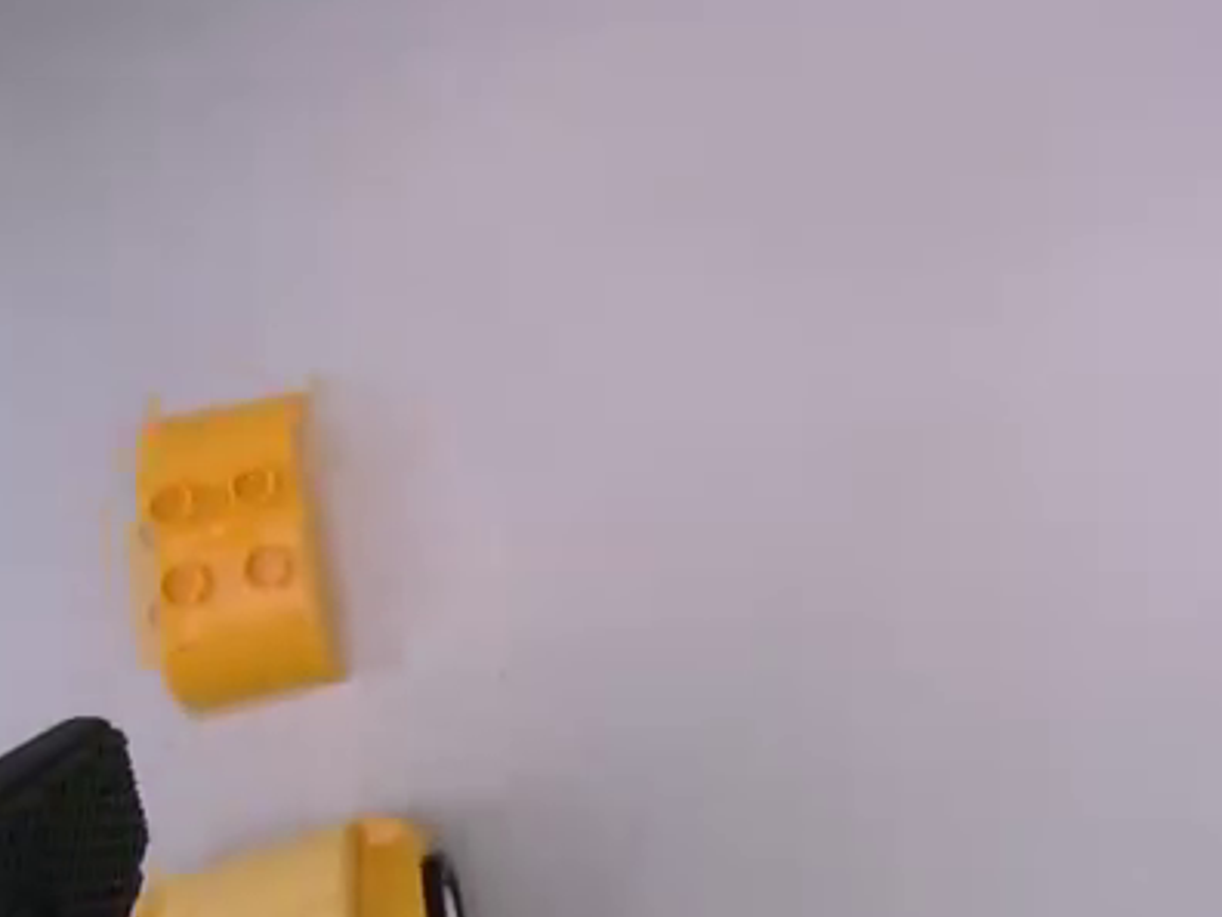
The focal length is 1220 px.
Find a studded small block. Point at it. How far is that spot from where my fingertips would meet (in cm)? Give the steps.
Where the fingertips would meet: pixel (716, 782), depth ≈ 9.5 cm
Studded small block: pixel (245, 544), depth ≈ 24.0 cm
Forward = object depth - fingertip depth = 24.0 - 9.5 = 14.5 cm
Right of the fingertips ≈ -9.3 cm
Down from the fingertips ≈ 0.6 cm
Total distance = sqrt(forward^2 + right^2 + down^2) = sqrt(14.5^2 + (-9.3)^2 + 0.6^2) = 17.2 cm
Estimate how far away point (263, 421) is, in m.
0.254
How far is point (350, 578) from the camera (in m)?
0.261
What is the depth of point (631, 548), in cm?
26.8
